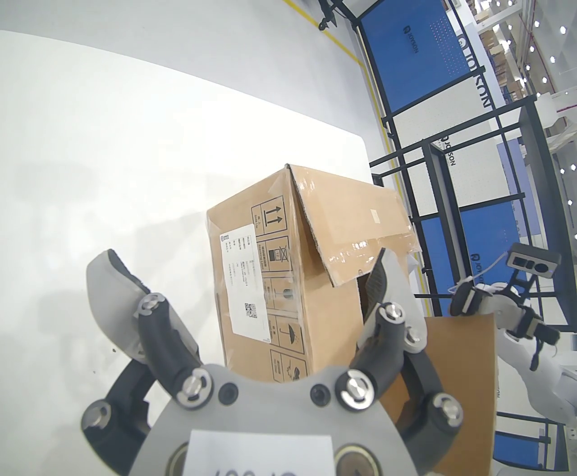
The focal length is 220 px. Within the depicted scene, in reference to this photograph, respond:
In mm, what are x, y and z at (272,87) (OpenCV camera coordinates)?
(-22, -1061, 1447)

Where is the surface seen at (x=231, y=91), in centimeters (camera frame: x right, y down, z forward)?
(-7.8, -26.7, 37.4)

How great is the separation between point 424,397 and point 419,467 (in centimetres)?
2.1

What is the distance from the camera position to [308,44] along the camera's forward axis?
6.179 ft

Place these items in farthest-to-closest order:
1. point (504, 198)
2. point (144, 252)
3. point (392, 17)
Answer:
point (392, 17), point (504, 198), point (144, 252)

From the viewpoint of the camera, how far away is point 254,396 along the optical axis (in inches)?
2.15

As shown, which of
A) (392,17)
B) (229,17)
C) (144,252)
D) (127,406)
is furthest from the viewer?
(392,17)

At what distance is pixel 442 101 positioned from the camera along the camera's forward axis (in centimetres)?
241.8

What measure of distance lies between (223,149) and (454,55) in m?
3.46

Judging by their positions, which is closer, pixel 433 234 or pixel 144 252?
pixel 144 252

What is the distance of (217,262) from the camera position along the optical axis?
28.7cm

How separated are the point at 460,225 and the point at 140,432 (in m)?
1.40

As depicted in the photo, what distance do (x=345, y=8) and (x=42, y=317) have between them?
409.4 centimetres

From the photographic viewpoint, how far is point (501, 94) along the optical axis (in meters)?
2.14

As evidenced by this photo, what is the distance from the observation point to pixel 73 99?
0.714 ft

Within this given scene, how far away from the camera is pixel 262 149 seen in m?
0.40

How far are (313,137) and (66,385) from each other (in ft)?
1.94

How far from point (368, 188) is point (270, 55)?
68.25 inches

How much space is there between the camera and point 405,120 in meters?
2.72

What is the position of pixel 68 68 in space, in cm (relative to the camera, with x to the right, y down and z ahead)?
(-23.5, -19.7, 21.6)

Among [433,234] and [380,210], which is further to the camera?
[433,234]

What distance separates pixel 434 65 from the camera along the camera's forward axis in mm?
2372

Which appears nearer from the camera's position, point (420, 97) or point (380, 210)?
point (380, 210)
